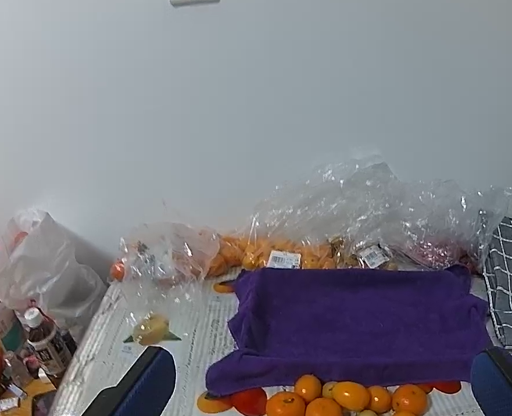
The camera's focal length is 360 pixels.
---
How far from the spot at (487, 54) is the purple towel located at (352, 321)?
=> The distance from the purple towel located at (352, 321) to the spot at (487, 54) is 60.0 cm.
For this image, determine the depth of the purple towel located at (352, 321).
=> The camera's distance to the purple towel located at (352, 321) comes out to 48.8 cm.
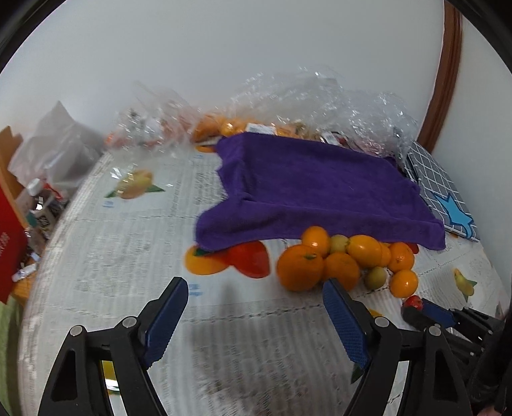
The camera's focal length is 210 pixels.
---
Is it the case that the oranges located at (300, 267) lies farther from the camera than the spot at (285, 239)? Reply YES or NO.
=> NO
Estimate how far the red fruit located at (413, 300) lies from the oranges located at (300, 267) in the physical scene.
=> The straight-line distance between the oranges located at (300, 267) and the red fruit located at (413, 300) is 13.9 cm.
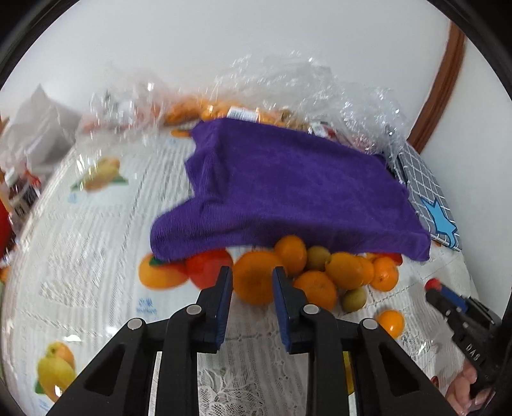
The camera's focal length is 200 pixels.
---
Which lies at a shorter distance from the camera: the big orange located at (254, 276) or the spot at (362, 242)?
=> The nearer to the camera, of the big orange located at (254, 276) and the spot at (362, 242), is the big orange located at (254, 276).
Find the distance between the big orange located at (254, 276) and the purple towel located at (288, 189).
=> Between the big orange located at (254, 276) and the purple towel located at (288, 189), the distance is 14.7 cm.
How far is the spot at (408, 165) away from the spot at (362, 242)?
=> The spot at (362, 242) lies at a distance from the spot at (408, 165) of about 34.5 cm.
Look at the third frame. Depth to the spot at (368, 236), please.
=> From the lens, the spot at (368, 236) is about 19.2 cm away.
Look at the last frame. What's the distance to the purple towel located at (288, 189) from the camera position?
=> The range from the camera to the purple towel located at (288, 189) is 24.8 cm.
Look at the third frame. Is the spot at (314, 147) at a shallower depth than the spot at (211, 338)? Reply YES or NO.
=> NO
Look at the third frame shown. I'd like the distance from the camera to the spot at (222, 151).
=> The estimated depth of the spot at (222, 151) from the camera is 24.2 cm.
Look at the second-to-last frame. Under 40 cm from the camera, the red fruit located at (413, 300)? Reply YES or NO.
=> YES
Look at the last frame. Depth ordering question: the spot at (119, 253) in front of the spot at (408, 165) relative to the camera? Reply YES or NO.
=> YES
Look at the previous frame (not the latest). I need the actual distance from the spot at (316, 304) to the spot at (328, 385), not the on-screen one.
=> The spot at (316, 304) and the spot at (328, 385) are 7.6 cm apart.
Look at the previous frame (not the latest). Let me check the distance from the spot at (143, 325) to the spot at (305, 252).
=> Between the spot at (143, 325) and the spot at (305, 252), the distance is 13.7 cm.
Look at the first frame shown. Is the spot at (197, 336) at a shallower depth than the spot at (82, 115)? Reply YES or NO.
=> YES
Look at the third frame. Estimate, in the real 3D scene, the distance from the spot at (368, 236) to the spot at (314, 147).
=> Measured in 3D, the distance from the spot at (368, 236) to the spot at (314, 147) is 20.0 cm.
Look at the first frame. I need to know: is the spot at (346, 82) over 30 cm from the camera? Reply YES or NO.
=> YES
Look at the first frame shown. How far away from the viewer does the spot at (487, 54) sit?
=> From the lens, the spot at (487, 54) is about 57.7 cm away.
